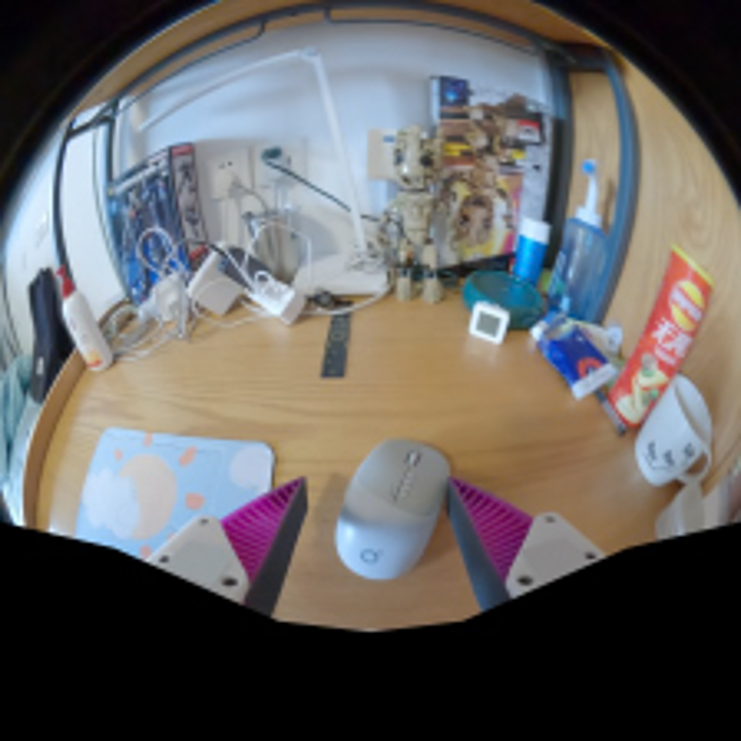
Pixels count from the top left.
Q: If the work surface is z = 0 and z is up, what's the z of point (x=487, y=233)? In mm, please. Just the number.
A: 92
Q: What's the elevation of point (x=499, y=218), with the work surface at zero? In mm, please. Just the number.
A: 120
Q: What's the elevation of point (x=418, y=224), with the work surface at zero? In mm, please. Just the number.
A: 109
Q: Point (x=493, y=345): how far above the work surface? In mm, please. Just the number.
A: 0
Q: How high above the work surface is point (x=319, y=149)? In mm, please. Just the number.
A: 223
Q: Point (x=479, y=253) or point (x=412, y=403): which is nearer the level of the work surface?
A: point (x=412, y=403)
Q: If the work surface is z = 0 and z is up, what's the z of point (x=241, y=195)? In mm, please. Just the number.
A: 161
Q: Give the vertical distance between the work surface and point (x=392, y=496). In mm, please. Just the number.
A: 38
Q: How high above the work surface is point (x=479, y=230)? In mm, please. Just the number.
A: 95
